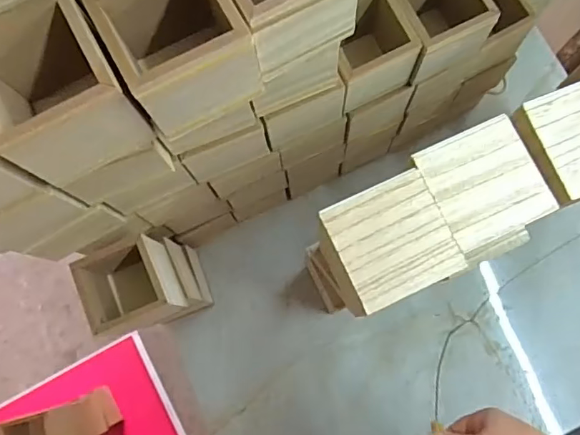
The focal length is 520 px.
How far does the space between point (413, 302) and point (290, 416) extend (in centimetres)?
27.5

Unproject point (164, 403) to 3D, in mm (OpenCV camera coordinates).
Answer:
(-331, 492, 1389)

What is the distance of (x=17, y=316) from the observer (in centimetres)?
140.1

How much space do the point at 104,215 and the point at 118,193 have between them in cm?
4.5

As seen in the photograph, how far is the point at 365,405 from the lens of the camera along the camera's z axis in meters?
0.86

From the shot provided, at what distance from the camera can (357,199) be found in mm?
415

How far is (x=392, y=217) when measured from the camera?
40.9 centimetres

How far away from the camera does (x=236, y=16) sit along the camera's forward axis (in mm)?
346

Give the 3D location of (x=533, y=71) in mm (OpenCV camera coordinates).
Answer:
(478, -286, 992)

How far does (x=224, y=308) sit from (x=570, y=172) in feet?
2.01

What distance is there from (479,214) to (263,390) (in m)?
0.55

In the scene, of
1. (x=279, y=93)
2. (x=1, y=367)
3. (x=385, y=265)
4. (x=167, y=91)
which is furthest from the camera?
(x=1, y=367)

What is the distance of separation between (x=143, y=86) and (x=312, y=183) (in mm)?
550

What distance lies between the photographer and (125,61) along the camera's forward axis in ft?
1.13

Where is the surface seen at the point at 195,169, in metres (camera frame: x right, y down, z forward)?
(-0.103, -0.052, 0.566)

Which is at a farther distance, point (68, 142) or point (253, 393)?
point (253, 393)

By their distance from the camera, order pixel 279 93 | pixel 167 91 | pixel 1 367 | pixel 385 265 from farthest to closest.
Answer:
pixel 1 367, pixel 279 93, pixel 385 265, pixel 167 91

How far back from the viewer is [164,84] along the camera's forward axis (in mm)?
354

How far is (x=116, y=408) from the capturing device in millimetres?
1333

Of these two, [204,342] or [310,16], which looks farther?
[204,342]

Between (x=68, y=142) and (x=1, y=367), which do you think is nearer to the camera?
(x=68, y=142)

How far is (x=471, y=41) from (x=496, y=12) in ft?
0.14

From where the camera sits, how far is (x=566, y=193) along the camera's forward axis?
0.41m
